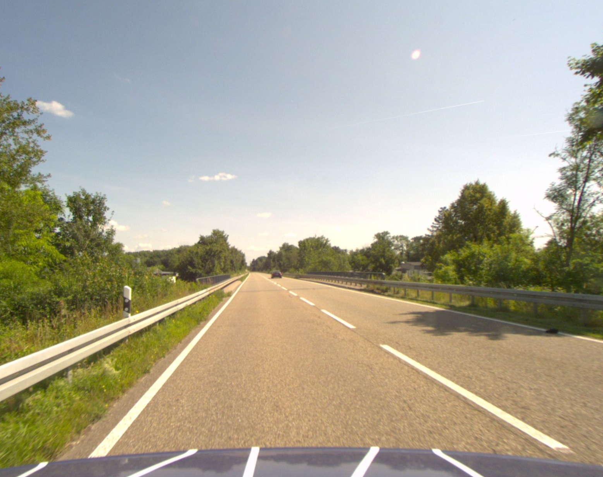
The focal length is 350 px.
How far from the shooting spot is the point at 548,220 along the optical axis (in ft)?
71.3

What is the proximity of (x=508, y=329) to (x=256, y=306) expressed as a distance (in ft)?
32.0

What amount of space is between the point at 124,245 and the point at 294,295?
10.7 metres

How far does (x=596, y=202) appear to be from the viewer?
20.4 metres

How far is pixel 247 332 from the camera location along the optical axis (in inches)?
361

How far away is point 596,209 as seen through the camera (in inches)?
785

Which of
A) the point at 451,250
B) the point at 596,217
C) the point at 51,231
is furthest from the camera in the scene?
the point at 451,250

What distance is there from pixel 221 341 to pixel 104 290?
627cm

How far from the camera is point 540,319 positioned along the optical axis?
993cm

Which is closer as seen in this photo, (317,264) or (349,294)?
(349,294)

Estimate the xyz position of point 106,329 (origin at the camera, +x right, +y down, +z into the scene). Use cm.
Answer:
(-567, 262, 931)

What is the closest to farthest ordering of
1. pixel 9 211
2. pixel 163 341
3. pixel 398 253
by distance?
pixel 163 341, pixel 9 211, pixel 398 253

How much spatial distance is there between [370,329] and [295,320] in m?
2.77

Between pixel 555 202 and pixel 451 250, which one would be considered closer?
pixel 555 202

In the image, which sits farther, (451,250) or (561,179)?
(451,250)

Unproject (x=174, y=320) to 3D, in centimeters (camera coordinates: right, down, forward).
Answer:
(-360, 230, 933)

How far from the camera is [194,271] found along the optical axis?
2112 inches

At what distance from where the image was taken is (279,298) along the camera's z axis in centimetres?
2001

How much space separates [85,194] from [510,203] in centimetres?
3248

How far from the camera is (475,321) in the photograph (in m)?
10.8

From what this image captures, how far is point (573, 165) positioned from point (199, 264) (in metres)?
46.2

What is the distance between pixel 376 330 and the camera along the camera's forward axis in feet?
31.3

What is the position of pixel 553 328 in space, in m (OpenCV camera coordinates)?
(5.96, 2.24, 9.24)
